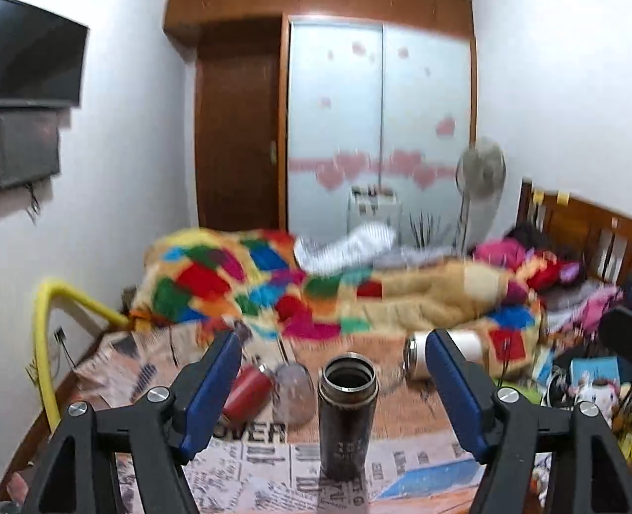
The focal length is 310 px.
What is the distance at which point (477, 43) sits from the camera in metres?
1.803

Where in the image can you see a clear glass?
(292,393)

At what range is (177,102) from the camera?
236.2 centimetres

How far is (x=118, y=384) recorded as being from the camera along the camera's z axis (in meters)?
0.538

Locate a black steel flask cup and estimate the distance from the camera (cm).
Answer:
(347,421), 28.0 cm

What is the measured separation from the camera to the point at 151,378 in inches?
25.94

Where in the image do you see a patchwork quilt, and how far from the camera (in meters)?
(333, 292), 0.999 meters

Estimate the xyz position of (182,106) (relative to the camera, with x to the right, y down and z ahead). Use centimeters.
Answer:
(-130.4, -144.0, 249.4)

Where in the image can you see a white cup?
(468, 345)

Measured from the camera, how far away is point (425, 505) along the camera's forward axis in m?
0.289

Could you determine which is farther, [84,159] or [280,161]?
[280,161]

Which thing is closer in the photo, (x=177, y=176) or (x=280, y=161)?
(x=280, y=161)

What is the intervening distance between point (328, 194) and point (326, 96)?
0.768 metres

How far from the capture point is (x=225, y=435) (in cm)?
41.5

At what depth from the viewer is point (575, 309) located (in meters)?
0.931

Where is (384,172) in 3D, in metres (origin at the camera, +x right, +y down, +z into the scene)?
(0.527, -0.656, 2.267)

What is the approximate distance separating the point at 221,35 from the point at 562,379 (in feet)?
10.320

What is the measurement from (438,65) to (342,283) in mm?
2060

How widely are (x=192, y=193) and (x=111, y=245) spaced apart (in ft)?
4.741

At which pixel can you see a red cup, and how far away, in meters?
(248, 389), 0.458 meters

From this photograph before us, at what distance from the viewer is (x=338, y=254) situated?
1.238 meters
